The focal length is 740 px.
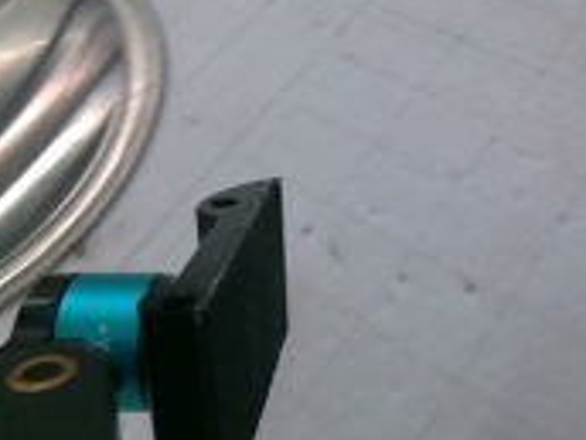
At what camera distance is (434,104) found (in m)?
0.183

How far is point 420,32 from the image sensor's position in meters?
0.197

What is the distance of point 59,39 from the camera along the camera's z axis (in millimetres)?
218

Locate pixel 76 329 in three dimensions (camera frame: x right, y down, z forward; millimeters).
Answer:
(-23, 12, 83)

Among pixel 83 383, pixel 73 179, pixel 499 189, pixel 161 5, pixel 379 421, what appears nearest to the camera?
pixel 83 383

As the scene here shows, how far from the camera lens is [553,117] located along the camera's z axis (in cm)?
17.3

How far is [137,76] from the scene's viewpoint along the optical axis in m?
0.208

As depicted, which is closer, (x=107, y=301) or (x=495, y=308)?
(x=107, y=301)

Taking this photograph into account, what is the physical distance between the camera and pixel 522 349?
14.5 cm

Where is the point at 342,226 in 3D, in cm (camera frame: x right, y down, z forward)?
(1.2, 0.2, 17.0)

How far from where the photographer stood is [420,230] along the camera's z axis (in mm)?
165

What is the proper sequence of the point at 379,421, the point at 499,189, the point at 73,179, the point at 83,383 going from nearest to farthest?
the point at 83,383
the point at 379,421
the point at 499,189
the point at 73,179

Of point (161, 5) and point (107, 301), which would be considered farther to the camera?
point (161, 5)

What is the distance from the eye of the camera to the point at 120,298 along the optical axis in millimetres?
83

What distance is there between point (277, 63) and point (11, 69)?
0.240ft

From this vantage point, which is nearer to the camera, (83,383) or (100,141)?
(83,383)

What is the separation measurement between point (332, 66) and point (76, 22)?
0.255 feet

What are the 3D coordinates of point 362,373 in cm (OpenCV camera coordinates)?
(1.5, 3.1, 15.0)

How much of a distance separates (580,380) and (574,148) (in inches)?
2.23

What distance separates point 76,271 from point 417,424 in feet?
0.287

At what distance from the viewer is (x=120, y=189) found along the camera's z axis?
19.1 centimetres
